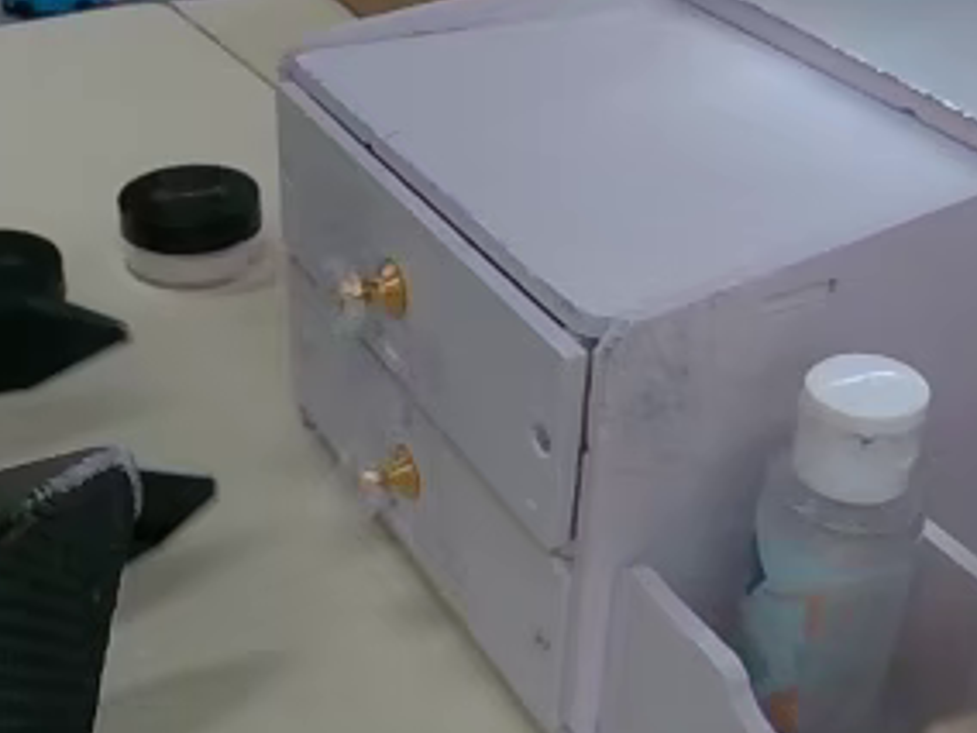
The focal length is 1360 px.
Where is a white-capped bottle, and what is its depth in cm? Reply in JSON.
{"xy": [837, 511], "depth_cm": 24.4}
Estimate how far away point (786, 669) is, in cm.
26.2
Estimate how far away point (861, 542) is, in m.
0.244
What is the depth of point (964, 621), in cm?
24.1
